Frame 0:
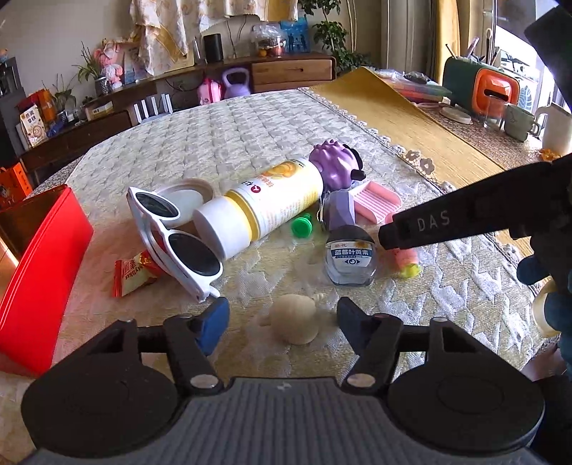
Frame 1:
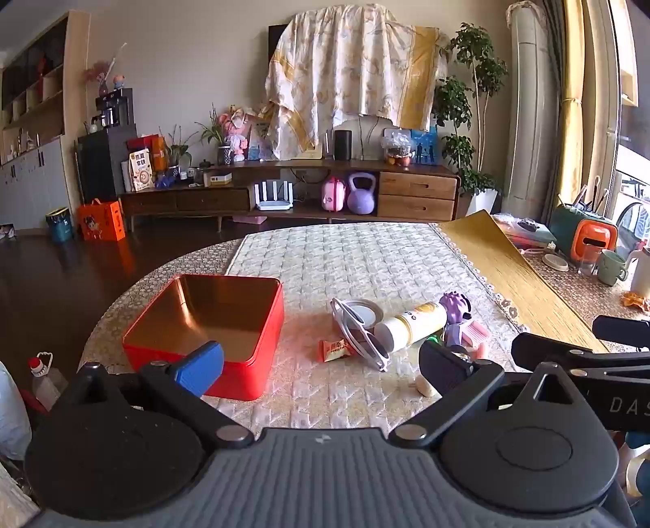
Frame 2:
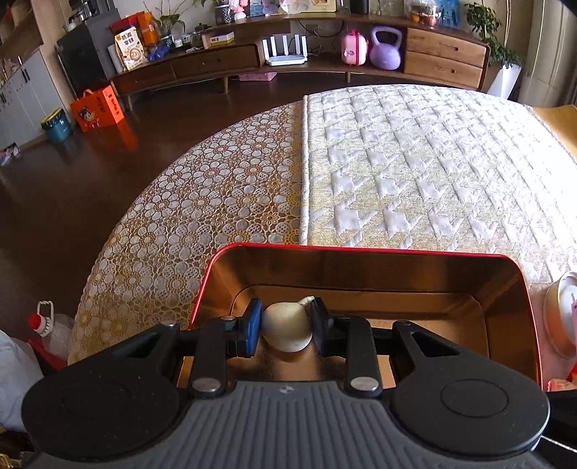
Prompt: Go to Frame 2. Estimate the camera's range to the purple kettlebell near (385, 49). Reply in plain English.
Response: I'd say 1132 millimeters.

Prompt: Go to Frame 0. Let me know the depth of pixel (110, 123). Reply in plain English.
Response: Roughly 1405 millimeters from the viewpoint.

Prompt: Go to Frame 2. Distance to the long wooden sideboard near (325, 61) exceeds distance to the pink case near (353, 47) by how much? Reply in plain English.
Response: It's 186 millimeters farther away.

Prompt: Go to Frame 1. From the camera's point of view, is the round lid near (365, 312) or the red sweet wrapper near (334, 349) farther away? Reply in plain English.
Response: That's the round lid.

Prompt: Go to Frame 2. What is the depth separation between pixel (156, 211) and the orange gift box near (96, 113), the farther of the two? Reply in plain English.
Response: 1241 millimeters behind.

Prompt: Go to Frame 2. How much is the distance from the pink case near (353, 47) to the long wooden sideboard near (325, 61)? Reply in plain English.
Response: 230 millimeters or so.

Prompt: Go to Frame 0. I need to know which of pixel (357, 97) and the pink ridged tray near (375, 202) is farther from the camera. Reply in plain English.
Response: Pixel (357, 97), I'd say.

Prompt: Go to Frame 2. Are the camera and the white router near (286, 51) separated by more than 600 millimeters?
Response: Yes.

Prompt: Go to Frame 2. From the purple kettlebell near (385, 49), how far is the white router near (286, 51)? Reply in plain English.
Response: Somewhere around 608 millimeters.

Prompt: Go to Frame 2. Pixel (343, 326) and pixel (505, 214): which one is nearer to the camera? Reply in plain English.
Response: Going with pixel (343, 326).

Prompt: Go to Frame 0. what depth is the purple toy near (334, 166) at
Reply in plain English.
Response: Approximately 233 millimeters.

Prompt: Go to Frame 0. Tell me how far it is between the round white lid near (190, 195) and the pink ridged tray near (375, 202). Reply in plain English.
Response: I get 174 millimeters.

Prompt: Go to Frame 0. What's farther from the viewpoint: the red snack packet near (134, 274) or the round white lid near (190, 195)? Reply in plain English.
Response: It would be the round white lid.

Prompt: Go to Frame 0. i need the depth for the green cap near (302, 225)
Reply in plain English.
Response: Roughly 210 millimeters.

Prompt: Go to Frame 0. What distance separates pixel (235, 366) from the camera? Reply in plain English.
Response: Its depth is about 142 millimeters.

